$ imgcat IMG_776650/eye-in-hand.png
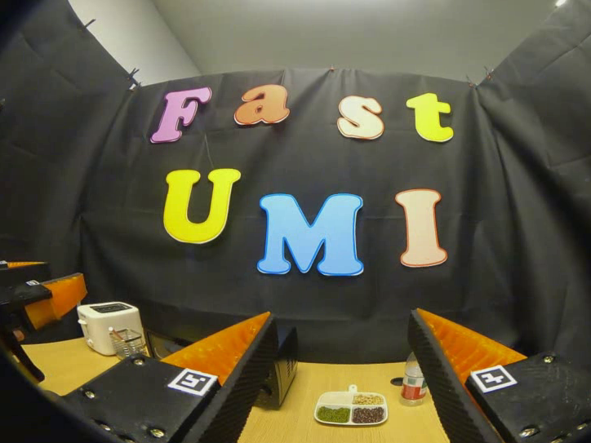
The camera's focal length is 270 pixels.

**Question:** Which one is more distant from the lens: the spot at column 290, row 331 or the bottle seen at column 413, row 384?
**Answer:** The spot at column 290, row 331

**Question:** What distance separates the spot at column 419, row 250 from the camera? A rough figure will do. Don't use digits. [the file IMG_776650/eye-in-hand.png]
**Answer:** Thirty inches

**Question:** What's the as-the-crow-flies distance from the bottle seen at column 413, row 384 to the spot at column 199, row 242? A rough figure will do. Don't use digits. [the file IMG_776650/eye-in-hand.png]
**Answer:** Thirty-one inches

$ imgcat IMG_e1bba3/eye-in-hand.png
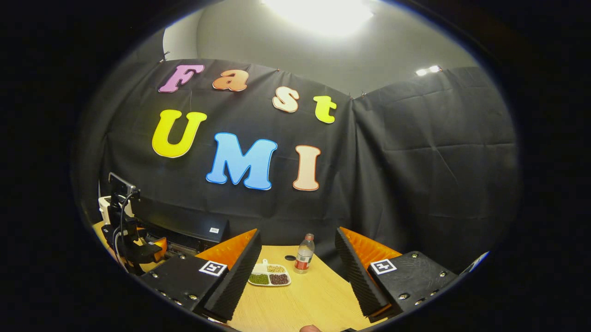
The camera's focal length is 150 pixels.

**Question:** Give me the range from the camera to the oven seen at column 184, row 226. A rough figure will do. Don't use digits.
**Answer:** Thirteen inches

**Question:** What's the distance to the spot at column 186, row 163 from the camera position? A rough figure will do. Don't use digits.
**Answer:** Twenty-four inches

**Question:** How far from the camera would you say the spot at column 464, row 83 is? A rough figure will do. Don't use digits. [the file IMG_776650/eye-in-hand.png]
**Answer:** Thirty-seven inches

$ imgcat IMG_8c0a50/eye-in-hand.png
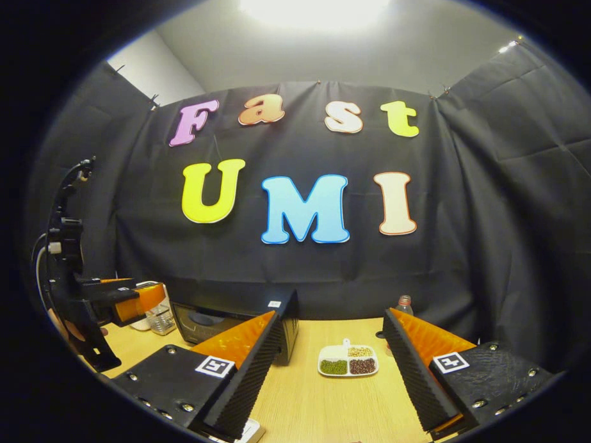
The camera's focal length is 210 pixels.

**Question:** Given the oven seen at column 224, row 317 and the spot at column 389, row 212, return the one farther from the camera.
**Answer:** The spot at column 389, row 212

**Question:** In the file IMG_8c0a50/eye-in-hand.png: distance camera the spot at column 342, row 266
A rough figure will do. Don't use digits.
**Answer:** Twenty-nine inches

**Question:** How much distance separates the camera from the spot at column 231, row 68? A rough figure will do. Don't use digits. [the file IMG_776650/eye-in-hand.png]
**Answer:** Ninety-six inches

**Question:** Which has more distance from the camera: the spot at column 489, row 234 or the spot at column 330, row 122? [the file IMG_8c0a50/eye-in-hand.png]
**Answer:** The spot at column 330, row 122

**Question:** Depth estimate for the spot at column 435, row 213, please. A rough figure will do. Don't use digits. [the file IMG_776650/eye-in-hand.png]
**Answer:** Thirty-one inches

